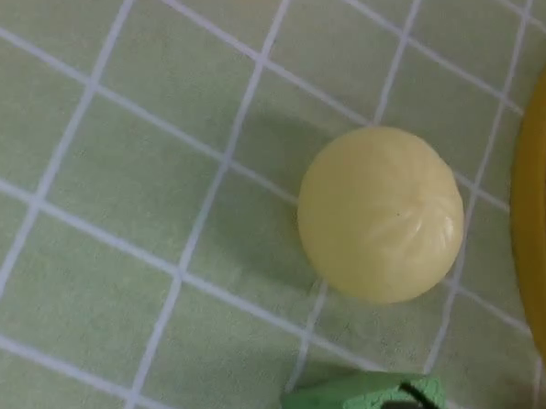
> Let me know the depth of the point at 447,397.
29.1 cm
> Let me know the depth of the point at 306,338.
26.7 cm
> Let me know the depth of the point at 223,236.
26.0 cm
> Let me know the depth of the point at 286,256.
27.0 cm
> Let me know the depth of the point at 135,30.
25.9 cm
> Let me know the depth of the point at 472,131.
32.6 cm
